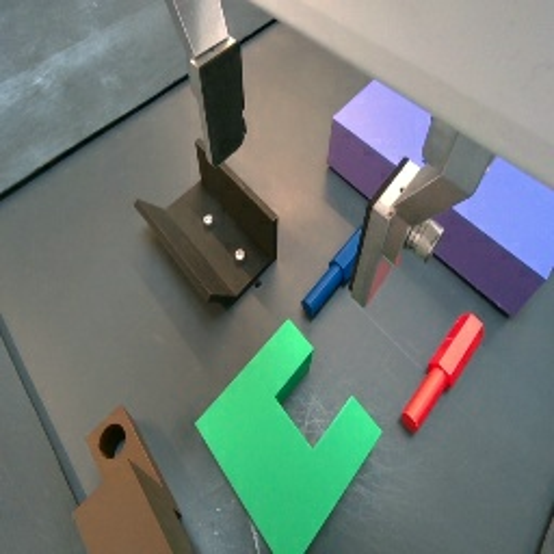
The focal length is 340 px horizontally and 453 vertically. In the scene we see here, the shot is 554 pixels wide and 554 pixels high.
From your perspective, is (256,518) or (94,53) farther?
(94,53)

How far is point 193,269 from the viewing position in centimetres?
30.7

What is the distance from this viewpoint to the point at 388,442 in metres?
0.275

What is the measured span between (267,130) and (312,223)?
13.2 cm

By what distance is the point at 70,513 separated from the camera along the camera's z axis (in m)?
0.243

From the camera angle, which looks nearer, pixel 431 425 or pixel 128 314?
pixel 431 425

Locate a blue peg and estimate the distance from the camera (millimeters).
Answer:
[332,278], 324 millimeters

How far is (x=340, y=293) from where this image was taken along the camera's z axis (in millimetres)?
337

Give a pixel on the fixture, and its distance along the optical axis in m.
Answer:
(213,228), 0.363 m

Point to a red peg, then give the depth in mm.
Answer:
(444, 368), 282 mm

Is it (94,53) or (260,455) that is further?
(94,53)

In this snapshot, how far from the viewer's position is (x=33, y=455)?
25.4 cm

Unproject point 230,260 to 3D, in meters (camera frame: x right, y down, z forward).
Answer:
(-0.041, -0.012, 0.345)

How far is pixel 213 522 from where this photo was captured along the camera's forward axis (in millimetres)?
250

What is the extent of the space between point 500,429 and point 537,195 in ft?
0.565

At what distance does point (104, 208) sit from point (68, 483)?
22.0 cm

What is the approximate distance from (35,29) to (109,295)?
10.68 inches

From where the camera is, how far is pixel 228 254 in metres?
0.349

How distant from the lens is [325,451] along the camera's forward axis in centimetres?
24.4

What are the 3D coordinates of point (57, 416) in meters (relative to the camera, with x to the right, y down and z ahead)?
(-0.181, 0.089, 0.284)
